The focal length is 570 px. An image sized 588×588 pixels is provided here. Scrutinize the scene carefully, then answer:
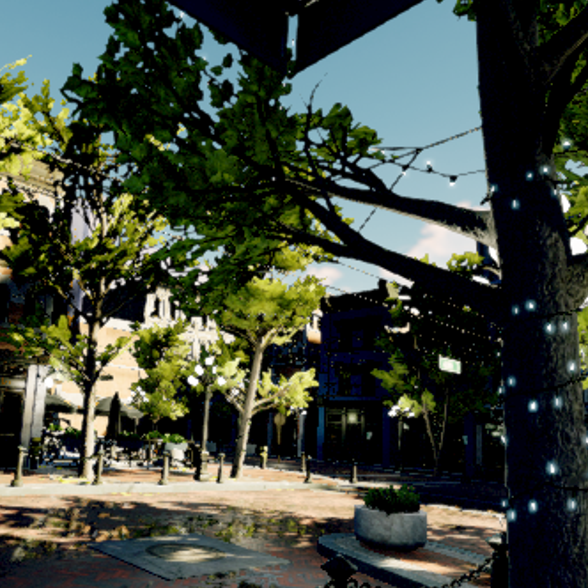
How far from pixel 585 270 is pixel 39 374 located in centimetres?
1669

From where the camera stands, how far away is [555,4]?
312 inches

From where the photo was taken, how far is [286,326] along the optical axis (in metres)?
17.7

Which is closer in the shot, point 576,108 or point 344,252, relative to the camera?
point 344,252

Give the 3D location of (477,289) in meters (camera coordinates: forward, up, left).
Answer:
(2.79, 0.00, -0.81)

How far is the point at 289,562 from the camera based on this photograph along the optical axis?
7.27m

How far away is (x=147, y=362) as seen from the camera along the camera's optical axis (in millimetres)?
33367

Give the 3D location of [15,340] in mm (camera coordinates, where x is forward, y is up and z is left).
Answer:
(14164, -1268, 7527)

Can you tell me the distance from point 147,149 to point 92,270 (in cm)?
1028

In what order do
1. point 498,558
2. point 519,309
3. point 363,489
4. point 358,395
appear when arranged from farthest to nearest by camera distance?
1. point 358,395
2. point 363,489
3. point 498,558
4. point 519,309

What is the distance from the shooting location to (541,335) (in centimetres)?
266

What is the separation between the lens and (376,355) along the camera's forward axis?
122ft

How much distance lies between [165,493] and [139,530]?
532 cm

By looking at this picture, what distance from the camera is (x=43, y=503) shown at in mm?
10204

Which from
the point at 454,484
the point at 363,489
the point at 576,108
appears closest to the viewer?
the point at 576,108

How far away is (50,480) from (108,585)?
29.3ft

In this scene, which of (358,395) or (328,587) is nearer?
(328,587)

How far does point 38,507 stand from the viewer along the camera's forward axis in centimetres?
975

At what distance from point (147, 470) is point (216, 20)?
1862 cm

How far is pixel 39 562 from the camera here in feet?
19.7

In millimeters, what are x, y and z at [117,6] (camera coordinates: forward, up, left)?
(2785, 1381, 876)

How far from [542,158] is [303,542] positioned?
7559 millimetres

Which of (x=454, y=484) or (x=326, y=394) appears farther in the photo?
(x=326, y=394)
